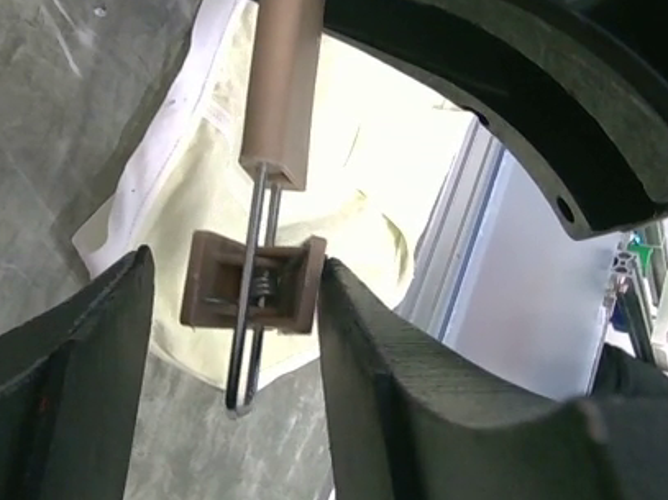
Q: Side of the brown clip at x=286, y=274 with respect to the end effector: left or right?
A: right
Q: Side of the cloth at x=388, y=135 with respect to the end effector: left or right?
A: right
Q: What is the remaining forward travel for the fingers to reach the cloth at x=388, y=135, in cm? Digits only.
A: 16.6
